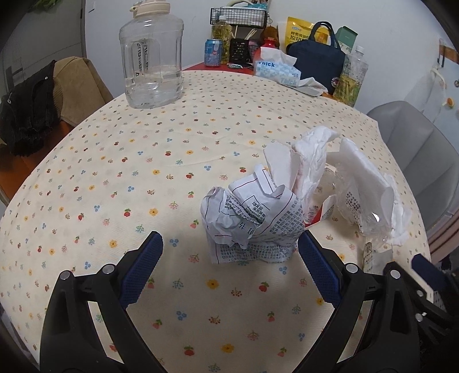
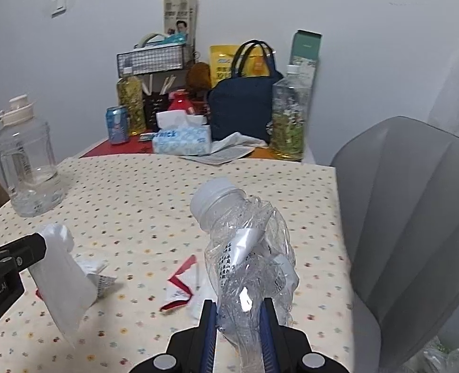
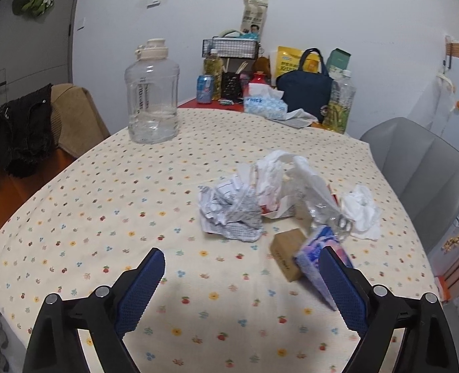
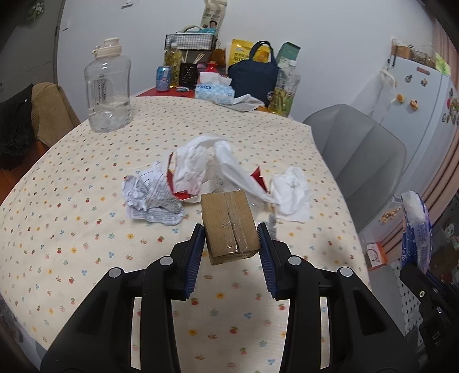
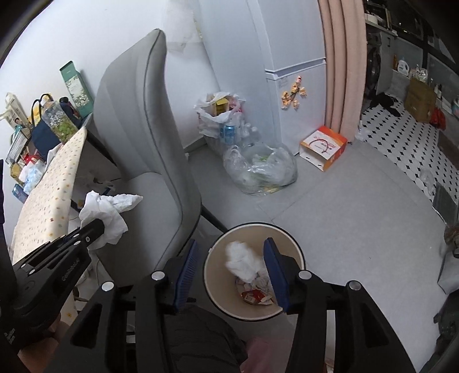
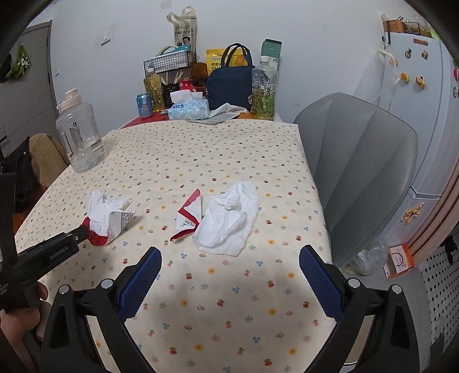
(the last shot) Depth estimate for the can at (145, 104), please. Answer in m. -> Around 0.619 meters.
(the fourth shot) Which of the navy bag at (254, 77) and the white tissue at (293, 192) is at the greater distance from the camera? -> The navy bag.
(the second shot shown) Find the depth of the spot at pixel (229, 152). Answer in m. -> Around 0.728 meters.
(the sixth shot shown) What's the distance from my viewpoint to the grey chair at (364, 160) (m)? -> Around 0.415 meters.
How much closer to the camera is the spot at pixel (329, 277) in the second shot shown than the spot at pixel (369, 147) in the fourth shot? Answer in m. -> 0.168 meters.
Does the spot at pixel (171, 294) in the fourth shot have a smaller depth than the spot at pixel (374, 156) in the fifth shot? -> Yep.
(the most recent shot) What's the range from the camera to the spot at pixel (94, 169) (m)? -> Around 0.359 meters.
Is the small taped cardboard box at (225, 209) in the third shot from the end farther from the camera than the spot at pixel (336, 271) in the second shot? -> Nope.
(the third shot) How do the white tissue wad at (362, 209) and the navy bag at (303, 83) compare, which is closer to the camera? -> The white tissue wad.
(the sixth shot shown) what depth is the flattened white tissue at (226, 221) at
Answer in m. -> Around 0.212 meters.
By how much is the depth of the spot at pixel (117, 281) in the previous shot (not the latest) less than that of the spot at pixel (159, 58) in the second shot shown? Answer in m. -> 0.507 meters.
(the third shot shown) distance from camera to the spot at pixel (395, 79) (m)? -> Around 0.736 meters.
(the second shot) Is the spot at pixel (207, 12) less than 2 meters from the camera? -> Yep.
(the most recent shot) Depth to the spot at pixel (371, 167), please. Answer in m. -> Around 0.388 meters.
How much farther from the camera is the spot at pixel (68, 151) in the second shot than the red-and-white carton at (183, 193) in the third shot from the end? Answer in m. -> 1.066 meters.
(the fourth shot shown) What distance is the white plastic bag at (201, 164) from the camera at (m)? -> Around 0.219 meters.
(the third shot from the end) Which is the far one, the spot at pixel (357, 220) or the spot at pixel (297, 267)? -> The spot at pixel (357, 220).
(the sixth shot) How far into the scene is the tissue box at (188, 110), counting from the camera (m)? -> Around 0.530 meters.
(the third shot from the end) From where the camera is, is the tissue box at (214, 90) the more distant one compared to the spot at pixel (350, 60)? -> Nope.
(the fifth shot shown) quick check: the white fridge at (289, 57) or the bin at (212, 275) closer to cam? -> The bin.
